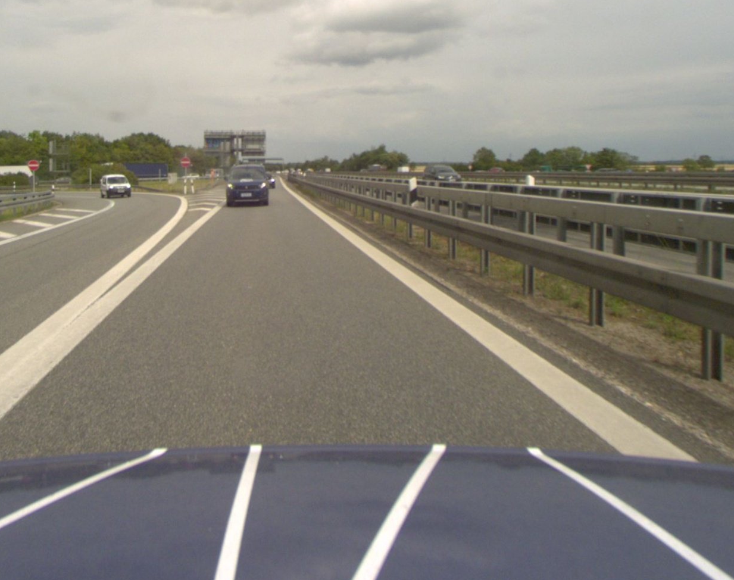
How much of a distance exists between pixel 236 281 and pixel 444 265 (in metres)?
3.68

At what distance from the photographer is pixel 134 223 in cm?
1693

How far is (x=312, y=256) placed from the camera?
33.1 ft

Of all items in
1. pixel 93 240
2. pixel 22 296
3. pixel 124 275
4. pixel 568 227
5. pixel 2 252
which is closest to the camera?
pixel 568 227

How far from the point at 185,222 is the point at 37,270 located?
7753 millimetres

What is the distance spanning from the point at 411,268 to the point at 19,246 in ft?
30.4

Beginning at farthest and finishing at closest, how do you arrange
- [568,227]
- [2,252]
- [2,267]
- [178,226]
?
[178,226] > [2,252] > [2,267] > [568,227]

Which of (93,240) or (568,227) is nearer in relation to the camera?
(568,227)

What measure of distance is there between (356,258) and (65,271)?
5.15 metres

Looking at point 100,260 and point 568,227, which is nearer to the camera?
point 568,227

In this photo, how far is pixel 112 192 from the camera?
36268 millimetres

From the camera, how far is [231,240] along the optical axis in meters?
12.3

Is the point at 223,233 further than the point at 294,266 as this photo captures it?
Yes

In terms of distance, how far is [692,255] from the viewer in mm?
4297

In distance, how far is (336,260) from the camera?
32.3 feet

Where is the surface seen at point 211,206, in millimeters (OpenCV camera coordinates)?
(-7027, -3518, 23041)

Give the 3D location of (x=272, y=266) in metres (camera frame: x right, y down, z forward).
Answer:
(-1.66, -0.37, 9.16)

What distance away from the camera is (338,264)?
9.47 m

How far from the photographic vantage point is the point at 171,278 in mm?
8146

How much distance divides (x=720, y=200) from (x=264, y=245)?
18738 mm

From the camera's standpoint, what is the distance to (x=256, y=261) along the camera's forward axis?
963cm

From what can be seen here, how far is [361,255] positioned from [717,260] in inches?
276

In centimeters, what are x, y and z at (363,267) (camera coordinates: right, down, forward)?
(-15, -37, 915)
